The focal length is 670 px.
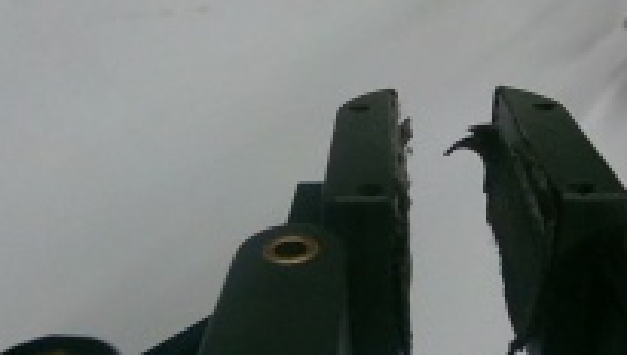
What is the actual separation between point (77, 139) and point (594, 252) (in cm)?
18.8

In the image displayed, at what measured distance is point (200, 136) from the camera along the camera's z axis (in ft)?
0.767

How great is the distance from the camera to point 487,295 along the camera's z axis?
21.6 centimetres

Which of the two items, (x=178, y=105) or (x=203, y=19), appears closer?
(x=178, y=105)

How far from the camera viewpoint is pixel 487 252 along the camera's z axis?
0.224 meters

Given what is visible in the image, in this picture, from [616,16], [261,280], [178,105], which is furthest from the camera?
[616,16]

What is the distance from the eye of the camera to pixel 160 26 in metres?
0.255

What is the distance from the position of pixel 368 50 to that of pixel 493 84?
0.053 m

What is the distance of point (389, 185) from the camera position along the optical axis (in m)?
0.083

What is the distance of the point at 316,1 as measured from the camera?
271 mm

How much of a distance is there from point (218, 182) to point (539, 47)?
148mm

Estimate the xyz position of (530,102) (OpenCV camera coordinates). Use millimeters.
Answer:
(34, -12, 101)

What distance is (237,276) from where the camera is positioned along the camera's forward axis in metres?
0.073

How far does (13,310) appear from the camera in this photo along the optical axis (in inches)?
7.82

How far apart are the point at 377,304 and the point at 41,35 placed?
206 millimetres

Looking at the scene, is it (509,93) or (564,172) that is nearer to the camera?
(564,172)

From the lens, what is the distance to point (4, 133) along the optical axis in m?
0.226

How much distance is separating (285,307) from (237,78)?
0.188 meters

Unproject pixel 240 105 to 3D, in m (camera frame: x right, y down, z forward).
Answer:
(-0.025, -0.026, 0.242)

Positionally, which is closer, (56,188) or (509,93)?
(509,93)

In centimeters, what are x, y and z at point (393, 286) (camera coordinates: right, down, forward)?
(1.0, 1.3, 8.1)

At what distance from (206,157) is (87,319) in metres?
0.063

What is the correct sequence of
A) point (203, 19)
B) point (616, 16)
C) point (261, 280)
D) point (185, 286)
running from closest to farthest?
point (261, 280)
point (185, 286)
point (203, 19)
point (616, 16)
